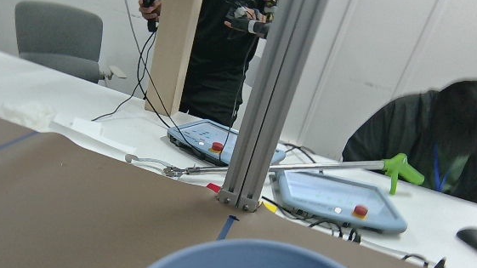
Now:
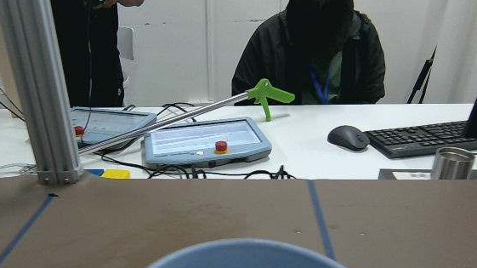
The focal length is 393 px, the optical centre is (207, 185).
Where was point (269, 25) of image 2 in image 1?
[407, 101]
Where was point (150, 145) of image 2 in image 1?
[285, 185]
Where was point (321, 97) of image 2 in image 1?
[437, 184]
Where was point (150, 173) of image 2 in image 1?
[285, 214]
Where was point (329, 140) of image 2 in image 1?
[460, 239]
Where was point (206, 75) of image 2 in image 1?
[302, 118]
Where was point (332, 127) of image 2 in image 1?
[461, 224]
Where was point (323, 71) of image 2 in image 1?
[447, 161]
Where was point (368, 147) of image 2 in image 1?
out of view
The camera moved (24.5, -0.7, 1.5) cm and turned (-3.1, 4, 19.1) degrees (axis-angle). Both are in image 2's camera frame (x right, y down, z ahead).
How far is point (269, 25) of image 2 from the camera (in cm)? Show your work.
Same point in image 1: (407, 101)
Lens distortion: small
Without the rotation = (407, 101) rotated by (3.1, -4, -19.1) degrees = (336, 26)
Disparity in x = 336 − 269 = 67 px
Pixels from centre = 336 − 207 = 129 px
Depth = (focal length × move right − pixels from centre × move ahead) ÷ disparity = (393 × 24.5 − 129 × 1.5) ÷ 67 = (9628.5 − 193.5) ÷ 67 = 9435 ÷ 67 = 140.8 cm
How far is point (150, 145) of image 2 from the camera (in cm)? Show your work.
Same point in image 1: (285, 185)
Lens distortion: small
Without the rotation = (285, 185) rotated by (3.1, -4, -19.1) degrees = (250, 143)
Disparity in x = 250 − 150 = 100 px
Pixels from centre = 250 − 207 = 43 px
Depth = (focal length × move right − pixels from centre × move ahead) ÷ disparity = (393 × 24.5 − 43 × 1.5) ÷ 100 = (9628.5 − 64.5) ÷ 100 = 9564 ÷ 100 = 95.6 cm
